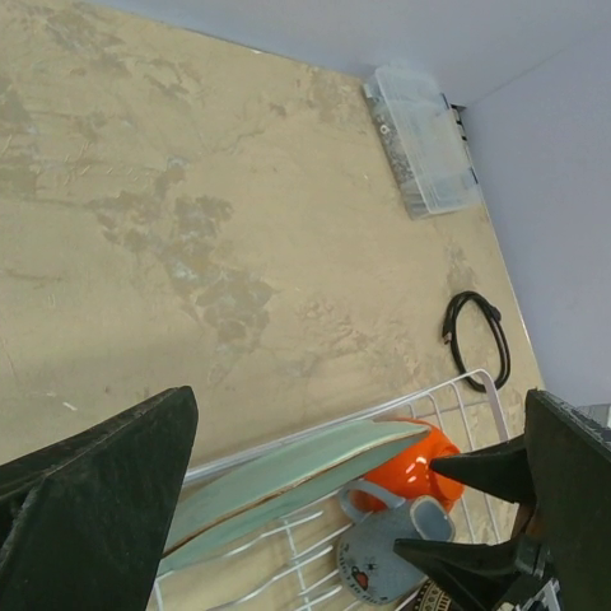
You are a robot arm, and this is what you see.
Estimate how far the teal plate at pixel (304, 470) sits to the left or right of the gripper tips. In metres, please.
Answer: 0.034 metres left, approximately.
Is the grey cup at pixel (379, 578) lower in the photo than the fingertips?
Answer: Yes.
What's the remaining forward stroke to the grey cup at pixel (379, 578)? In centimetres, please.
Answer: About 5.0 centimetres along the axis.
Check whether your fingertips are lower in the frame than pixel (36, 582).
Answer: No.
